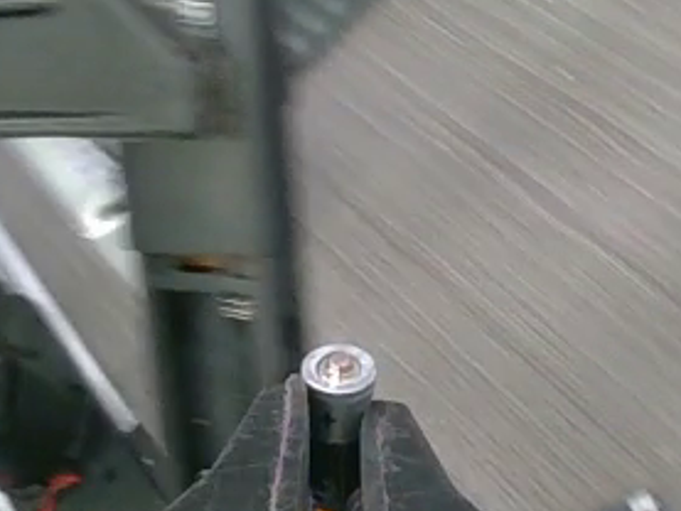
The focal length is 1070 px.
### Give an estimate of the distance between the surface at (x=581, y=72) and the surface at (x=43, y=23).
40.0 centimetres

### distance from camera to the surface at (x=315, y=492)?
13.4 centimetres

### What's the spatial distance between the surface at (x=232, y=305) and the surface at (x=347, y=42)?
44.8 centimetres

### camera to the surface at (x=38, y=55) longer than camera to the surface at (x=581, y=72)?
no

